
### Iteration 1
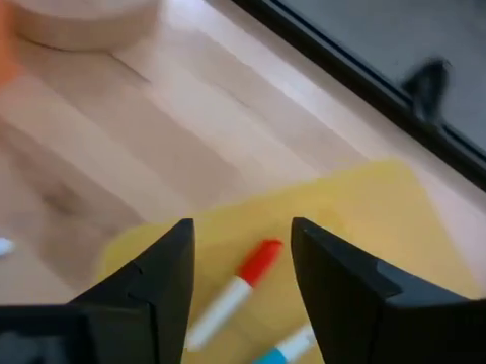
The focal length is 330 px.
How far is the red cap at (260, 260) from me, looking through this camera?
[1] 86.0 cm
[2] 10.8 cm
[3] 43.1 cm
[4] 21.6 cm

[4] 21.6 cm


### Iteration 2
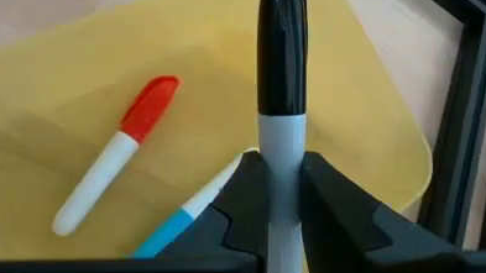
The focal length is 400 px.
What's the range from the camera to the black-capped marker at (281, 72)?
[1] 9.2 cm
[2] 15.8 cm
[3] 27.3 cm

[1] 9.2 cm

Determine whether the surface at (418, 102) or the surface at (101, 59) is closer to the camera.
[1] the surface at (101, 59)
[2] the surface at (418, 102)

[1] the surface at (101, 59)

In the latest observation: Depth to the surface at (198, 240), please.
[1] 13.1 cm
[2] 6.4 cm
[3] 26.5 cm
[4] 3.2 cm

[2] 6.4 cm


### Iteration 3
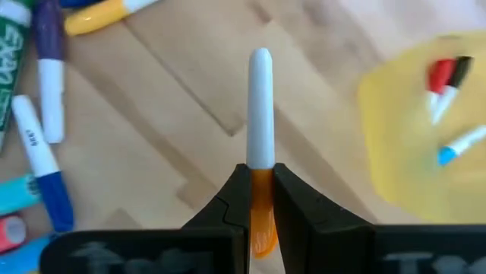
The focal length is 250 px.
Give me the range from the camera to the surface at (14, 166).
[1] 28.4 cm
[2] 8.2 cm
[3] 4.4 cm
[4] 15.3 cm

[4] 15.3 cm


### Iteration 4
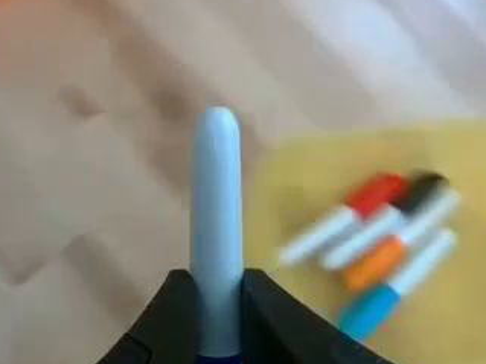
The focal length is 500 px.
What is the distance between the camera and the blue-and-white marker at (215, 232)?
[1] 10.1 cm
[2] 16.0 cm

[1] 10.1 cm

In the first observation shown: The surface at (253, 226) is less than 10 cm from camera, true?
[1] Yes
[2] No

[2] No

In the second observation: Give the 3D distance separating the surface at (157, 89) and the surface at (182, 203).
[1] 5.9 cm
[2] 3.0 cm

[1] 5.9 cm

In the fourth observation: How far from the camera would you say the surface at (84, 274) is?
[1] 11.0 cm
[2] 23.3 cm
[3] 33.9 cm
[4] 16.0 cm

[2] 23.3 cm

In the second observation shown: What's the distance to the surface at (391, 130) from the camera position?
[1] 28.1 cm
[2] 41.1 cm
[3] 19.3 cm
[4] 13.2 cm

[3] 19.3 cm

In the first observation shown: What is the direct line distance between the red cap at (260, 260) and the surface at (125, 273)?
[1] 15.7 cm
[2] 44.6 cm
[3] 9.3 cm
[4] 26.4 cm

[1] 15.7 cm

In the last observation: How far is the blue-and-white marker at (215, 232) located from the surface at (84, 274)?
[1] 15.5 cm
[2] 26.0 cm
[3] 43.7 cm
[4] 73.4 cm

[1] 15.5 cm

